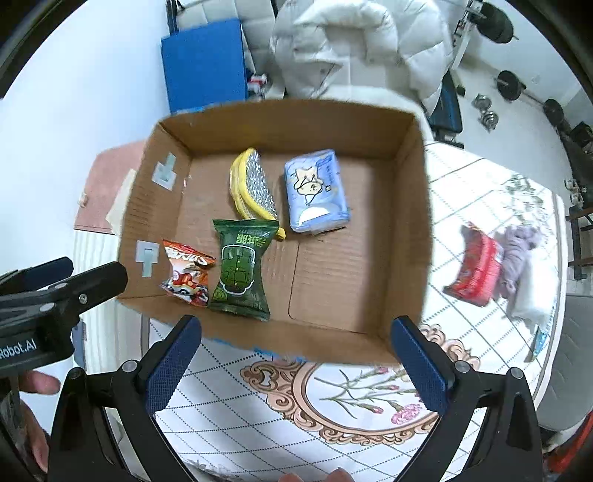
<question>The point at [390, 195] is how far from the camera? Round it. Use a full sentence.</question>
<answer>The point at [390, 195] is at a depth of 28 centimetres.</answer>
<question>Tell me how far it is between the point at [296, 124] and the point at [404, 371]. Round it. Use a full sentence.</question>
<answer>The distance of the point at [296, 124] from the point at [404, 371] is about 35 centimetres.</answer>
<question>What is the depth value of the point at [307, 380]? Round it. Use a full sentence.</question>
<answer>The point at [307, 380] lies at roughly 28 centimetres from the camera.</answer>
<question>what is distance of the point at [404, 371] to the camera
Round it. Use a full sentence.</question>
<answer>The point at [404, 371] has a depth from the camera of 26 centimetres.</answer>
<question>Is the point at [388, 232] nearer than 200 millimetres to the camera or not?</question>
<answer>No</answer>
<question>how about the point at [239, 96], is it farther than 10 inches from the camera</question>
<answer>Yes</answer>
